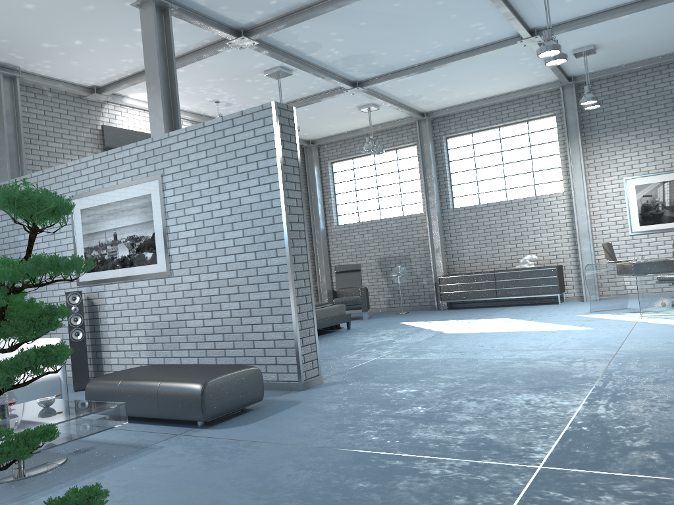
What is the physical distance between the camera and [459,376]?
193 inches

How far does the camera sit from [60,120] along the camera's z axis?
8287mm

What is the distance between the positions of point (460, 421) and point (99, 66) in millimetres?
6711

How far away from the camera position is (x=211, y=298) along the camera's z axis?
18.0 ft

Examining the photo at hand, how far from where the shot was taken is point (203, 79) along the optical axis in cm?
866

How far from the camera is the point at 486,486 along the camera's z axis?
251 centimetres

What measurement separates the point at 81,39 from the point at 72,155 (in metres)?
2.04

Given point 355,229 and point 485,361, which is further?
point 355,229

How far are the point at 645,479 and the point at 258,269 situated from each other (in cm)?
348

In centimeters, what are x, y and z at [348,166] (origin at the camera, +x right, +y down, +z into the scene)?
(26, -198, 1333)

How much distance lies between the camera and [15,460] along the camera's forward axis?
145 centimetres

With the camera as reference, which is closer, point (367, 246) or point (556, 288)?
point (556, 288)

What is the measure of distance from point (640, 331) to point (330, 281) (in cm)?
774

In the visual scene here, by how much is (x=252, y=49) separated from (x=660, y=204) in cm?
721

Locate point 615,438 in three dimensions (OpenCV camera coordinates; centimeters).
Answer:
(141, 95, 296)

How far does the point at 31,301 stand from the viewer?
1768mm

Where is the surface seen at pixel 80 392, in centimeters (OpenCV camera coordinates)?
(-265, 144, 603)

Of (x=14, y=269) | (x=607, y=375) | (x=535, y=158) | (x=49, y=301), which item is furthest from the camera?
(x=535, y=158)

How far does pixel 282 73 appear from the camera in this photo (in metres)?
8.55

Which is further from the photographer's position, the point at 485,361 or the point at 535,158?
the point at 535,158

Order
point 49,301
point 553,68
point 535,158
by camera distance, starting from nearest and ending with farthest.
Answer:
point 49,301
point 553,68
point 535,158

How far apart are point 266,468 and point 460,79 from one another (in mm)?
8339

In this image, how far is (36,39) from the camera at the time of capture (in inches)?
266
